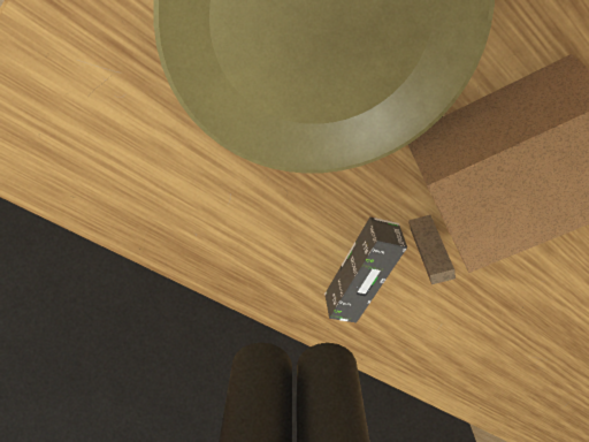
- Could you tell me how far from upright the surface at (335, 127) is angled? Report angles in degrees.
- 64 deg
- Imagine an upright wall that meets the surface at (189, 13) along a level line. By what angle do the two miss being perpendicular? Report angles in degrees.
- 29 deg
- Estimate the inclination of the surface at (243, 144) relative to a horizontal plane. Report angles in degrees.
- 33 deg
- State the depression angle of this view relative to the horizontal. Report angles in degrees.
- 49 deg
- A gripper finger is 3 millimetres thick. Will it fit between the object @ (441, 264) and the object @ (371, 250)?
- Yes
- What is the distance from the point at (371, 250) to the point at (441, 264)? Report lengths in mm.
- 50 millimetres
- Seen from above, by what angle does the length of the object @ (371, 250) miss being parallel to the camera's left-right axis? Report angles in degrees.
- 70 deg
